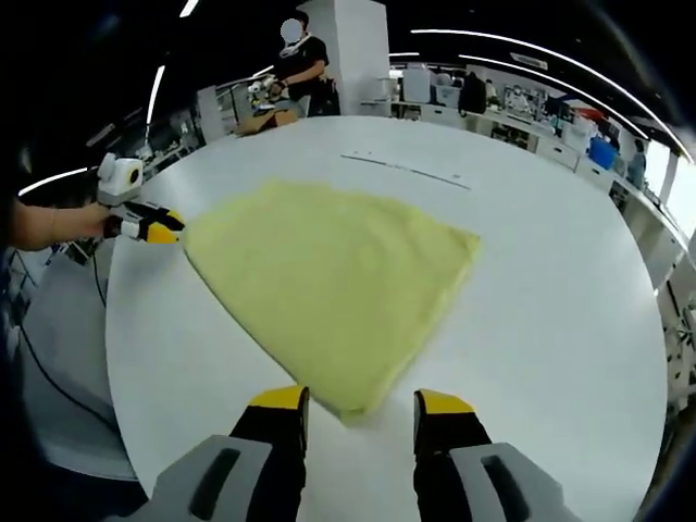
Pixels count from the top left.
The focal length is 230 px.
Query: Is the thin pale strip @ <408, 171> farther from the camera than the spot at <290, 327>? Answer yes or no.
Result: Yes.
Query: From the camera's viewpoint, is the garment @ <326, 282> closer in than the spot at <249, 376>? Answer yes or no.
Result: No.
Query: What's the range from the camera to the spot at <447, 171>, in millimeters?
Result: Approx. 373 millimeters.
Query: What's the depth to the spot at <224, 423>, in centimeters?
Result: Approx. 12 centimeters.
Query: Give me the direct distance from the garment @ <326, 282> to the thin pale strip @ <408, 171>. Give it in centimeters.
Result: Approx. 29 centimeters.
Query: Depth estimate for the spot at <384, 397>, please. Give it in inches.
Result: Approx. 5 inches.
